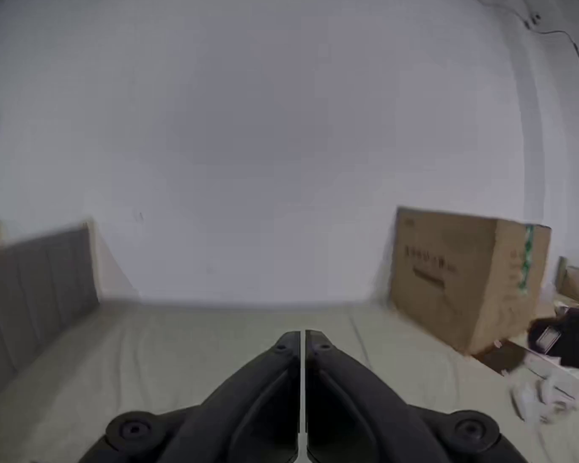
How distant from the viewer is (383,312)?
3.330ft

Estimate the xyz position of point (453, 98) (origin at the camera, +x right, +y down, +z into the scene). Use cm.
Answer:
(99.1, -82.4, 110.1)

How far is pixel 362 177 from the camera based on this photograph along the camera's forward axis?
110.0 cm

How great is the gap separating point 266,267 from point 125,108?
1.006m

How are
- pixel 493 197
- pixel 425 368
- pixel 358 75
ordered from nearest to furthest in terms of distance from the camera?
pixel 425 368 → pixel 358 75 → pixel 493 197

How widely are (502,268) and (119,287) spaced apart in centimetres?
159.2

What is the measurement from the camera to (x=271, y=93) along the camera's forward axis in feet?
3.171

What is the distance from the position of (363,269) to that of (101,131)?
1.461 metres

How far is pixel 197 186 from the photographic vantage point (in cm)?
97.8

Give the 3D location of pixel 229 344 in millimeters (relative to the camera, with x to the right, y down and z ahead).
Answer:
(-204, 375, 727)

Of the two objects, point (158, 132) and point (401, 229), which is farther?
point (401, 229)

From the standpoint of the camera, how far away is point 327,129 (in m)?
1.035

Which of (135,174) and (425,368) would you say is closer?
(425,368)

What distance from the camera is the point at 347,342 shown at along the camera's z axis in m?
0.773

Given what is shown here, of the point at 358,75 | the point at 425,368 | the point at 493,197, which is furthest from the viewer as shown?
the point at 493,197

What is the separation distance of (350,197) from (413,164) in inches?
16.39

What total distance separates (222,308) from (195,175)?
587mm

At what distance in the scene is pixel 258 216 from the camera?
1.045m

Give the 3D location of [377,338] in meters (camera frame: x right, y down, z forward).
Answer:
(0.325, 0.397, 0.798)

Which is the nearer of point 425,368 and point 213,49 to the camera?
point 425,368

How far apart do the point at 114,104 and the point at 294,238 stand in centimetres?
108.5

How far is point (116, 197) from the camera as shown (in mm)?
916

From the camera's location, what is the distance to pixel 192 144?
94.5 cm
